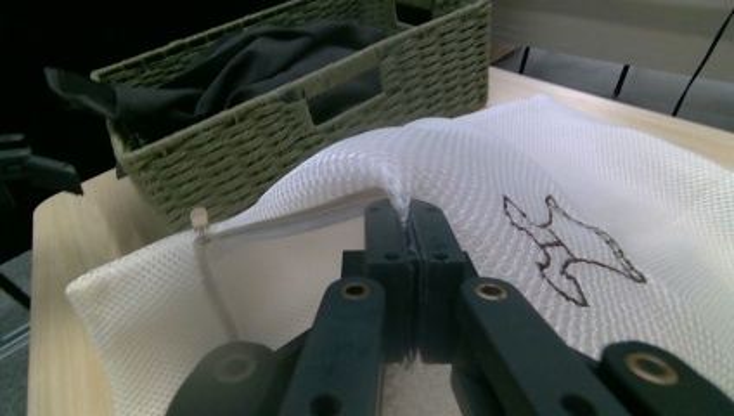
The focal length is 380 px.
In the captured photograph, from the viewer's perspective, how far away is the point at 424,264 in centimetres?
8.0

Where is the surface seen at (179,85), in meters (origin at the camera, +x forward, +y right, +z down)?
(0.367, -0.184, -0.119)

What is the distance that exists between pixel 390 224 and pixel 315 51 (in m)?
0.320

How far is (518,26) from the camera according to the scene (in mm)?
1431

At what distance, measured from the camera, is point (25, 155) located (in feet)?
0.926

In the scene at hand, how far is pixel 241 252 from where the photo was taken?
151 mm

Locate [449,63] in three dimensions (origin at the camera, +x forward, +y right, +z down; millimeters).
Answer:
(391, 86, -150)

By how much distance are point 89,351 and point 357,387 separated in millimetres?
334

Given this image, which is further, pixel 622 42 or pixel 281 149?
pixel 622 42

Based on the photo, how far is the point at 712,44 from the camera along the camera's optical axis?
1.050 meters

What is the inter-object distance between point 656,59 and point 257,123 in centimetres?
136.9

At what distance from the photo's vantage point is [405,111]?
0.386m

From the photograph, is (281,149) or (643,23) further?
(643,23)

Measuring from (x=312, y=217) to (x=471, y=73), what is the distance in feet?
1.108

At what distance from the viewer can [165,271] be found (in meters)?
0.144

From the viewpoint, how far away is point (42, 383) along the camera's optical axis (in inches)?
10.90

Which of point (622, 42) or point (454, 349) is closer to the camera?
point (454, 349)

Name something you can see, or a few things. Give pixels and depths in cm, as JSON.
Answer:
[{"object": "handle cut-out", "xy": [347, 96], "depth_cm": 36.1}]
